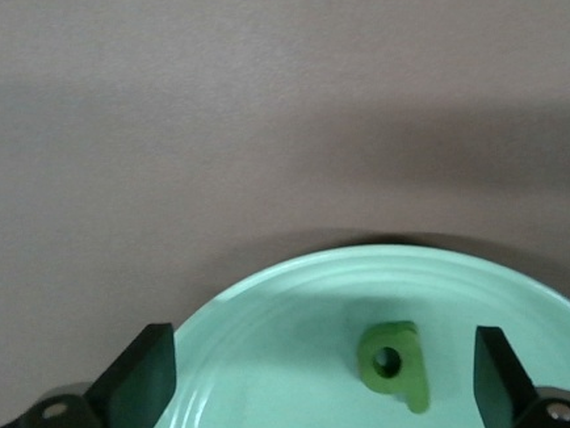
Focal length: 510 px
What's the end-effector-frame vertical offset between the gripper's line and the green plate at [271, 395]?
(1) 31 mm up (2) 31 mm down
(2)
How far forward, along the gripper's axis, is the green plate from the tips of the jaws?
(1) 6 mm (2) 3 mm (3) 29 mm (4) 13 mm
(3)
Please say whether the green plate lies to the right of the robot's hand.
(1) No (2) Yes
(1)
